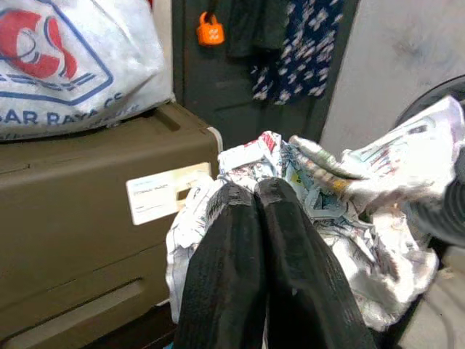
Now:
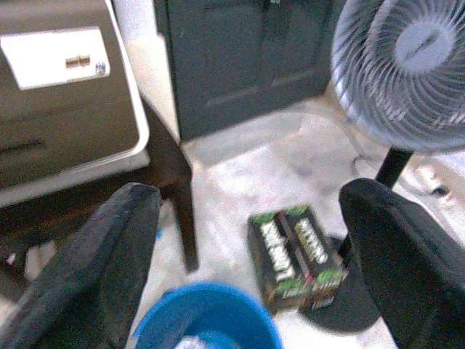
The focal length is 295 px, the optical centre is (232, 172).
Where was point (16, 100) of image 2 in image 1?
[127, 239]
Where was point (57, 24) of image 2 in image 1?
[176, 161]
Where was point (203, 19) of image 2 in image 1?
[212, 118]
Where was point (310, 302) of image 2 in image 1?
out of view
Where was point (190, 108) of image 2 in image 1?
hidden
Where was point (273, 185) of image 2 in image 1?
hidden
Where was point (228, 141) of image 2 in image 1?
hidden
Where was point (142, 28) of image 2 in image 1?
hidden
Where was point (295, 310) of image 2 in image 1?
out of view
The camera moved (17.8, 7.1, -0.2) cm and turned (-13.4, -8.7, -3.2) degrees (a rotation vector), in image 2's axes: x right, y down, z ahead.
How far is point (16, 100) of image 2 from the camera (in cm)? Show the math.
In image 1: (127, 239)
Lens distortion: small
With the camera's turn undone = (127, 239) rotated by (13.4, 8.7, 3.2) degrees = (176, 163)
Parallax in x = 176 − 16 = 160 px
Pixels from centre = 176 − 232 = -56 px
Depth = (focal length × move right − pixels from centre × move ahead) ÷ parallax = (295 × 17.8 − (-56) × (-0.2)) ÷ 160 = (5251 − 11.2) ÷ 160 = 5239.8 ÷ 160 = 32.7 cm
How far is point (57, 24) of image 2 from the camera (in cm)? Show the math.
In image 1: (176, 161)
Lens distortion: small
With the camera's turn undone = (176, 161) rotated by (13.4, 8.7, 3.2) degrees = (223, 89)
Parallax in x = 223 − 57 = 166 px
Pixels from centre = 223 − 232 = -9 px
Depth = (focal length × move right − pixels from centre × move ahead) ÷ parallax = (295 × 17.8 − (-9) × (-0.2)) ÷ 166 = (5251 − 1.8) ÷ 166 = 5249.2 ÷ 166 = 31.6 cm
